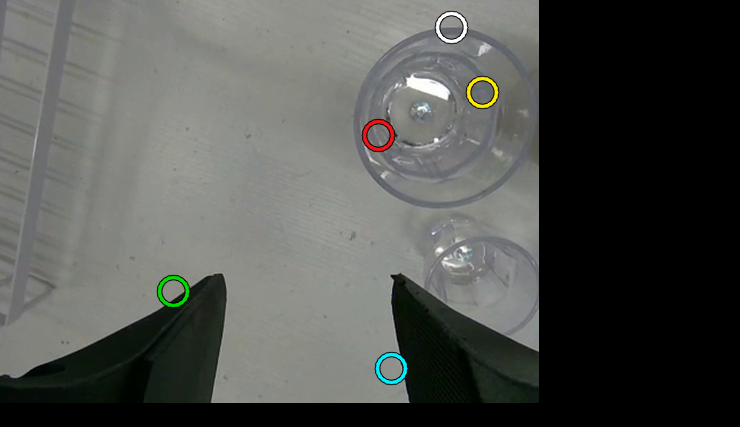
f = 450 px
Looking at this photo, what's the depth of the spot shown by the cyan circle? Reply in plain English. The spot shown by the cyan circle is at a depth of 33.4cm.
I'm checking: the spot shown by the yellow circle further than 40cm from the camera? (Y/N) N
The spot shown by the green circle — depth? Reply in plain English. From where the picture was taken, the spot shown by the green circle is about 35.3cm away.
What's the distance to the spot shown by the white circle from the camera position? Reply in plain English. From the look of it, the spot shown by the white circle is 27.0cm from the camera.
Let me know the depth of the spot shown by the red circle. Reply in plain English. Looking through the camera, the spot shown by the red circle is about 29.4cm away.
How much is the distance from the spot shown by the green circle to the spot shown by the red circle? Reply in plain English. The real-world distance between the spot shown by the green circle and the spot shown by the red circle is approximately 19.3cm.
